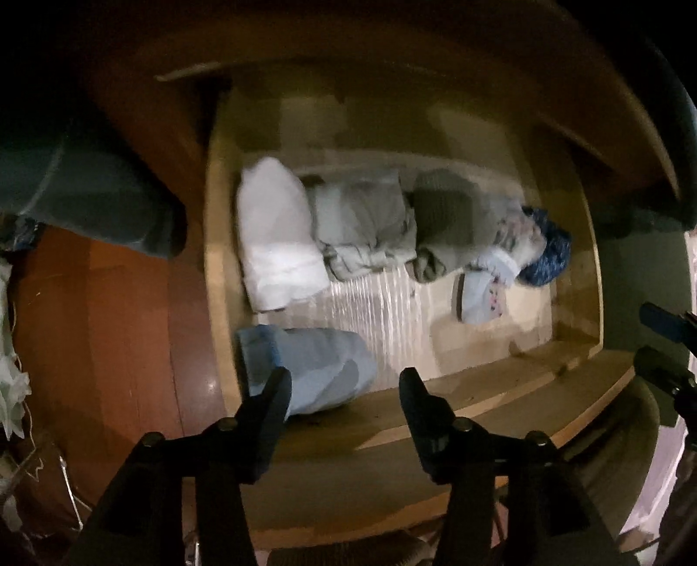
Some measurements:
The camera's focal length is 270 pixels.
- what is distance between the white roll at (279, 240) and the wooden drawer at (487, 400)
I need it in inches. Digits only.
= 6.9
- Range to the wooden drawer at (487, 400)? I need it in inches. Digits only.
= 6.3
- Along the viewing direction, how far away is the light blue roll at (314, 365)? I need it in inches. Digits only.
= 6.1
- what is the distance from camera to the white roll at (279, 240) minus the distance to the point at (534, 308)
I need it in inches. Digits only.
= -4.0
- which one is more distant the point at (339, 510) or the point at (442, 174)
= point at (442, 174)
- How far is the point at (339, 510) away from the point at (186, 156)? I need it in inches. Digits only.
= 8.0
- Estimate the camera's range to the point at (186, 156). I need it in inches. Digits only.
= 4.9
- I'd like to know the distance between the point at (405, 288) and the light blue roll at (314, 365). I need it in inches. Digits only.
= 4.4
